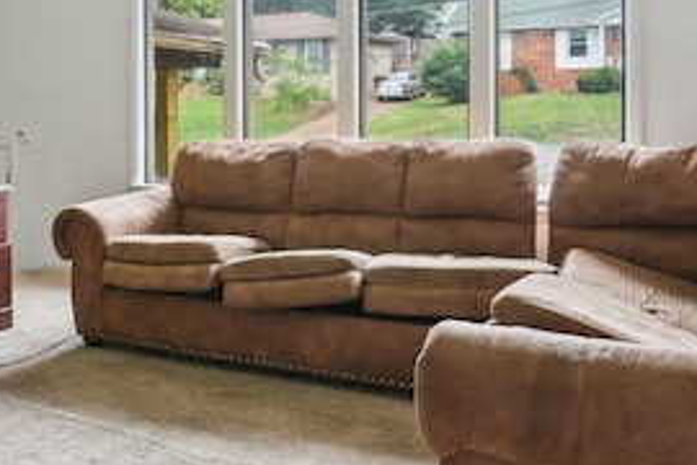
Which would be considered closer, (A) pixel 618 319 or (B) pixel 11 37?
(A) pixel 618 319

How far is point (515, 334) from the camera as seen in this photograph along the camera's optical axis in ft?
6.32

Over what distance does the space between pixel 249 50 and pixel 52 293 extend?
6.09 feet

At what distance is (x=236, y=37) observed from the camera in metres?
4.81

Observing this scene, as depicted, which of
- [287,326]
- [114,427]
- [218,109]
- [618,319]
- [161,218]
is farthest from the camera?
[218,109]

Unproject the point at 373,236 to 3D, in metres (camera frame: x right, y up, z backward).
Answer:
(0.09, -0.01, -4.03)

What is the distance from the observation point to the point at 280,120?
487 cm

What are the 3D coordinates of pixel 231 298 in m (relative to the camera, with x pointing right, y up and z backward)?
(-0.49, -0.27, -3.45)

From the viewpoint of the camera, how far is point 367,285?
3.36 metres

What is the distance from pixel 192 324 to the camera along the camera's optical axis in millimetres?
3576

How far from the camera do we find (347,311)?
3.44 m

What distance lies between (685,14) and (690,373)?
106 inches

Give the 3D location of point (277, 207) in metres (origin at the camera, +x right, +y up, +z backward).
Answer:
(-0.36, 0.13, -4.18)

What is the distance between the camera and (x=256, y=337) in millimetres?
3499

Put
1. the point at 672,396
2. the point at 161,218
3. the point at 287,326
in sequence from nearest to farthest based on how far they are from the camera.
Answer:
the point at 672,396, the point at 287,326, the point at 161,218

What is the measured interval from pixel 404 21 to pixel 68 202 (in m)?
2.44

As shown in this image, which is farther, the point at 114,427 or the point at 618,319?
the point at 114,427

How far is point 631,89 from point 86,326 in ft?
9.00

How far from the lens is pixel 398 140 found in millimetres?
4255

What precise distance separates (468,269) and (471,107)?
1.35 metres

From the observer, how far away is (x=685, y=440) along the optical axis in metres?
1.78

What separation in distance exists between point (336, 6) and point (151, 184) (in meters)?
1.61

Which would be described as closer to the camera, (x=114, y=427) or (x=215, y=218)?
(x=114, y=427)
